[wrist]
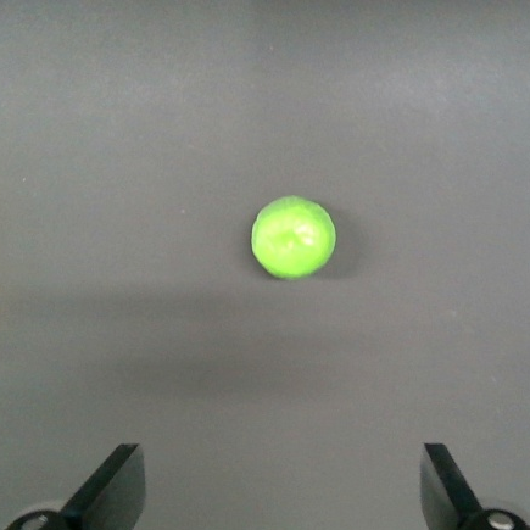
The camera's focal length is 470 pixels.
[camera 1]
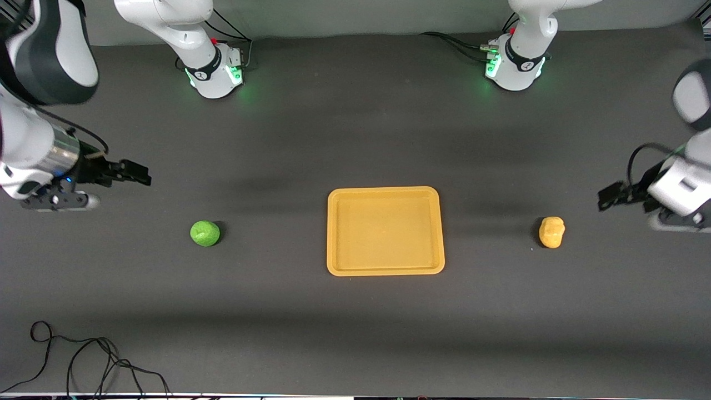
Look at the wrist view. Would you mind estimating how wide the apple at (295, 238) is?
Somewhere near 74 millimeters.
